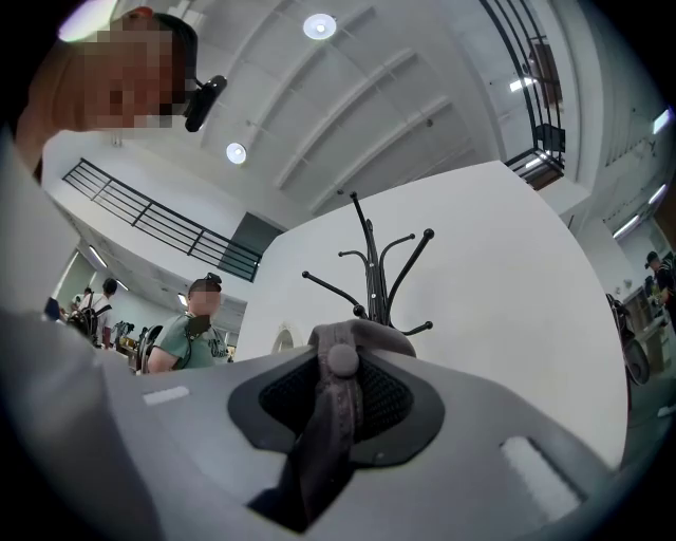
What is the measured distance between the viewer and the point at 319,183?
4788 mm

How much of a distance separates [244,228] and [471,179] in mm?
4852

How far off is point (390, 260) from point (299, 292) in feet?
3.05

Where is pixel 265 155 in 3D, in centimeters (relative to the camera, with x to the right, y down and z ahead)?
(-222.8, -340.9, 393.9)

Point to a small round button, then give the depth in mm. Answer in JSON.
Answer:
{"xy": [343, 360], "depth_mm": 90}

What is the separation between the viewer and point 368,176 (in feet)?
14.14

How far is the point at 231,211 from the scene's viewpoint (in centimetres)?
386.8

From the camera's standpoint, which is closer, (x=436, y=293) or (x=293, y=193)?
(x=436, y=293)

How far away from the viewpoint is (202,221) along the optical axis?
3153 mm

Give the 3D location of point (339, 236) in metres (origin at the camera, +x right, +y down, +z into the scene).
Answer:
(-0.004, -0.280, 1.314)

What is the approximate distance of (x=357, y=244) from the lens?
3.548 ft

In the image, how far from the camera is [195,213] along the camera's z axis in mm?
3075

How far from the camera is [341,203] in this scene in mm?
5190

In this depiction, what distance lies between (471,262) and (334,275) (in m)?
0.82

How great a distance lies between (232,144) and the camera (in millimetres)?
2782

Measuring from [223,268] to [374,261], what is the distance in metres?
3.88

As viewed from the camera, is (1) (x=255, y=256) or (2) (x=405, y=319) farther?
(1) (x=255, y=256)

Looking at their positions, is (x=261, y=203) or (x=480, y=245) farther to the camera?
(x=261, y=203)
